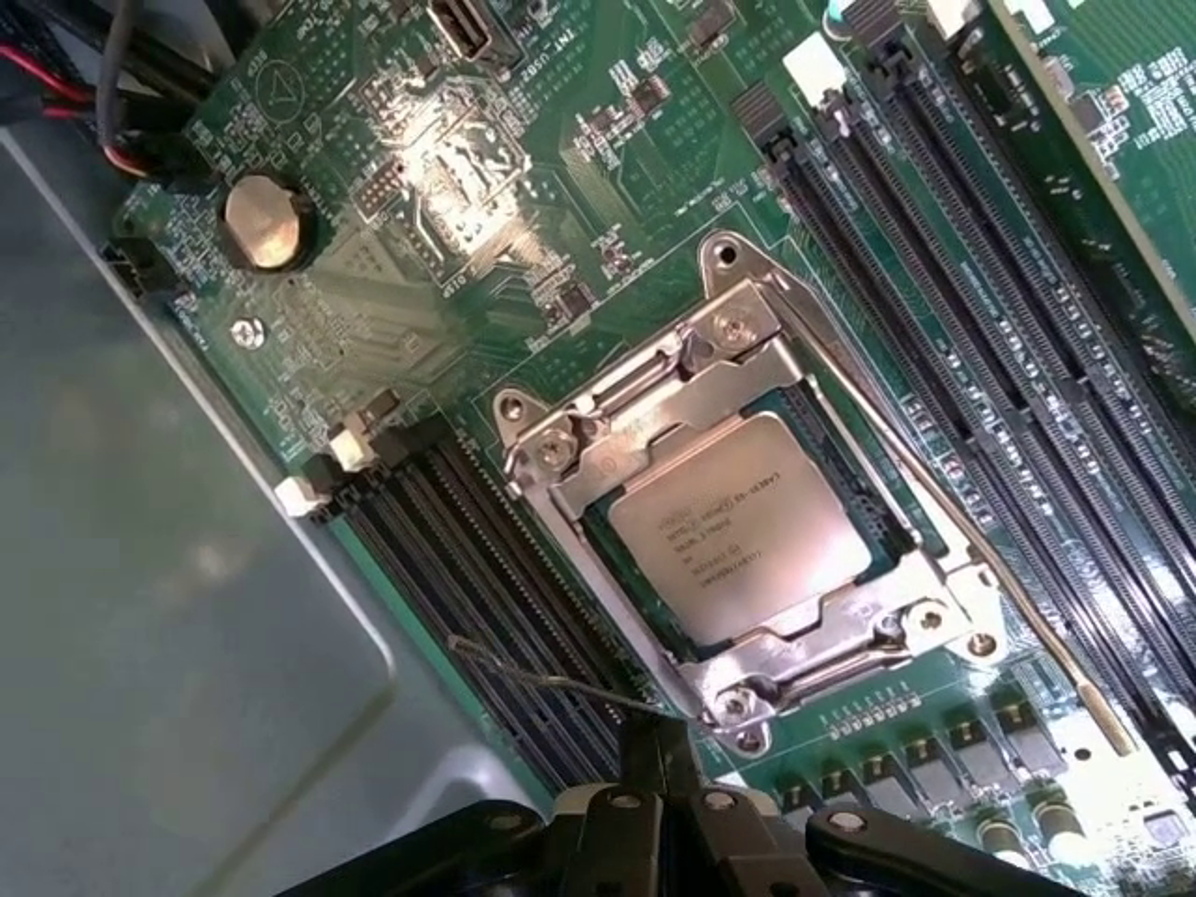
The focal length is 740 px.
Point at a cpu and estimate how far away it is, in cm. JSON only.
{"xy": [742, 522], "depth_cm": 15.0}
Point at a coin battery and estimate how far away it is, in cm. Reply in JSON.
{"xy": [262, 219], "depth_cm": 16.5}
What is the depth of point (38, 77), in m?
0.15
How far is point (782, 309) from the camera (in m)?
0.14
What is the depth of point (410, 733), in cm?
18.1
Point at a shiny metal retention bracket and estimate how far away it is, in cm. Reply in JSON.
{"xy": [619, 421], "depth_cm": 15.4}
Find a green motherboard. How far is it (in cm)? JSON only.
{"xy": [468, 169], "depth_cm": 15.4}
